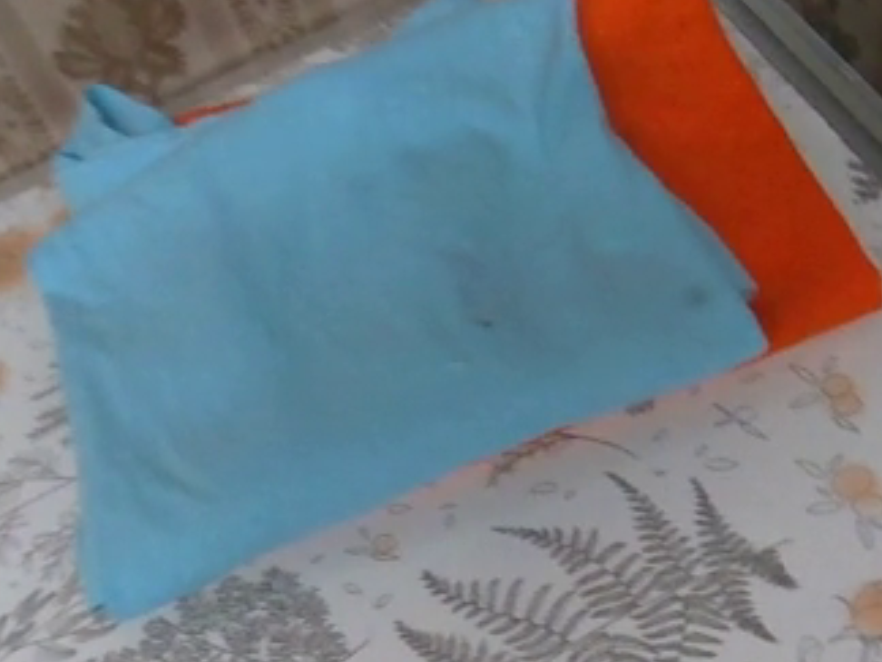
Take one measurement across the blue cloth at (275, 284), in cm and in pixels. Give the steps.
True size ~ 22.6 cm
Edges: (62, 373), (620, 142)
Apparent size = sqrt((620 - 62)**2 + (373 - 142)**2) = 604 px
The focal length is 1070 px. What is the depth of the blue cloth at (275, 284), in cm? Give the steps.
Distance = focal length * true size / apparent size = 1070 * 22.6 / 604 = 40.0 cm
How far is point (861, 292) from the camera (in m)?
0.354
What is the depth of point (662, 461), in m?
0.363
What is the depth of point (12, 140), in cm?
54.0
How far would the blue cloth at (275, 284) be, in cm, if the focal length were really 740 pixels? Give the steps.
Distance = focal length * true size / apparent size = 740 * 22.6 / 604 = 27.7 cm
